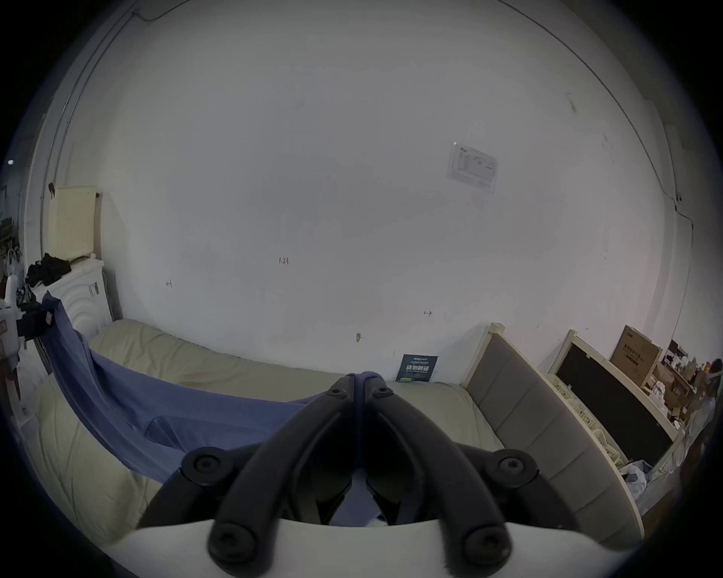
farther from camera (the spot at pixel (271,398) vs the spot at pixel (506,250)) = the spot at pixel (506,250)
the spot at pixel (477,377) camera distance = 845 mm
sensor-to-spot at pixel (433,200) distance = 740 mm
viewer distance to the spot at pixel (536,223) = 763 mm
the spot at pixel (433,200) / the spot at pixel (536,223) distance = 562 mm
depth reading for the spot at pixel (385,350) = 927 mm
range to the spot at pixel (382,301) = 856 mm
